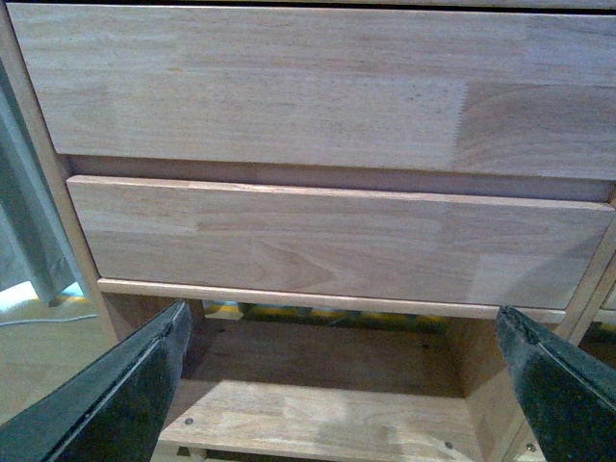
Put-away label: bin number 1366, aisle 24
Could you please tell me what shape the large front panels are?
Long, flat rectangles
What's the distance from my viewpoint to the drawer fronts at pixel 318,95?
33.0cm
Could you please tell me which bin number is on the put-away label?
The bin number on the label is 1366.
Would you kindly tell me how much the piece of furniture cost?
I'm sorry, but I can't tell its price from the photo.
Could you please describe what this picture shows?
It shows the front of a light wooden drawer unit with an open space at the bottom, and dark gripper fingers reaching in from both sides.
